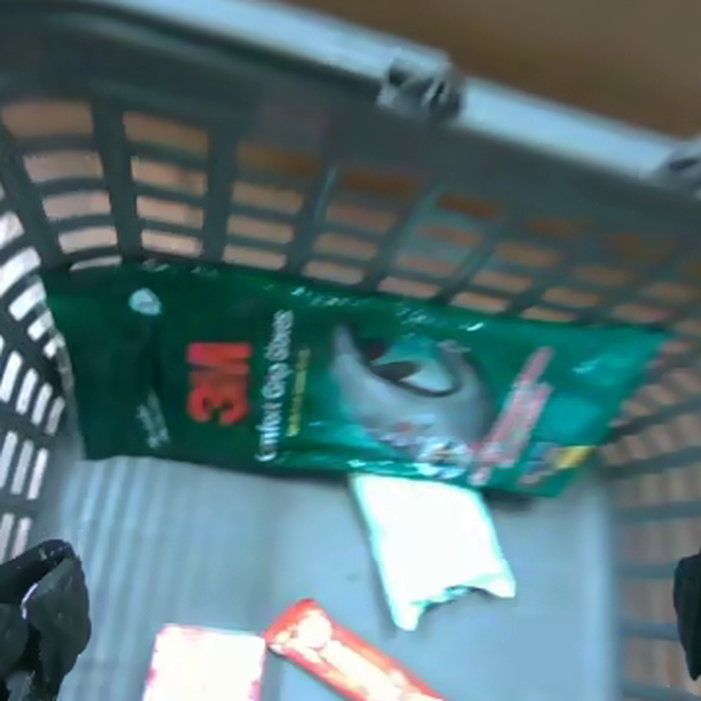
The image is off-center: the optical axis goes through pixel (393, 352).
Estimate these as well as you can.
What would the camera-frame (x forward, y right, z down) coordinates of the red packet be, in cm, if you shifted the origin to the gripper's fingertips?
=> (26.1, -2.0, 14.0)
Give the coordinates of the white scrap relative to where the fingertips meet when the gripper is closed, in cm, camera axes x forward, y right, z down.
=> (27.3, 2.4, 7.6)
